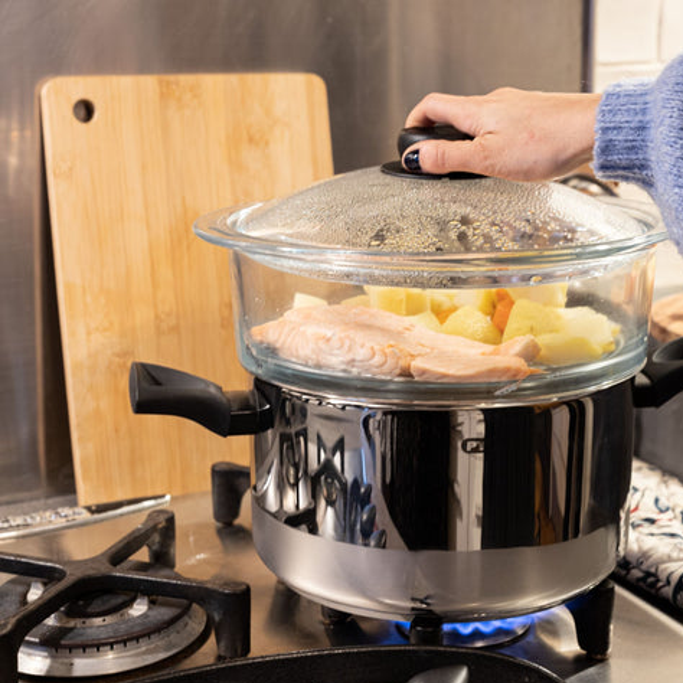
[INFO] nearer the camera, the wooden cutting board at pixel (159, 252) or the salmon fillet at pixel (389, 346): the salmon fillet
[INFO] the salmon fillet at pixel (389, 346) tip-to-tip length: 6.6 inches
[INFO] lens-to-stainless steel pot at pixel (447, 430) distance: 38.3 inches
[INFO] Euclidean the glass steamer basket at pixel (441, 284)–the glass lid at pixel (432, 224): 1.5 inches
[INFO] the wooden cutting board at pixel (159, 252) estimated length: 14.3 inches
